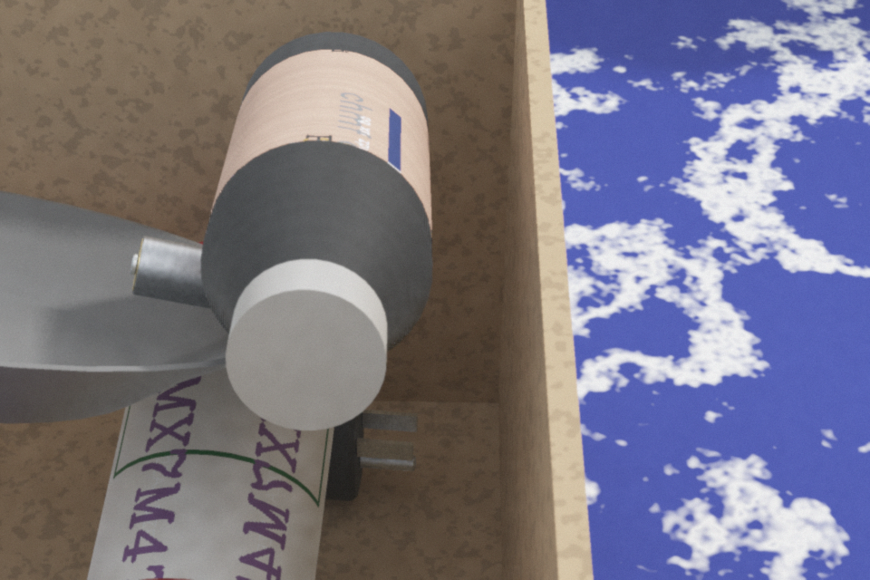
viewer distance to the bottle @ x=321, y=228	314 millimetres.
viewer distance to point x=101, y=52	453 millimetres.
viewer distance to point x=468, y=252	495 millimetres.
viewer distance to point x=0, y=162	477 millimetres.
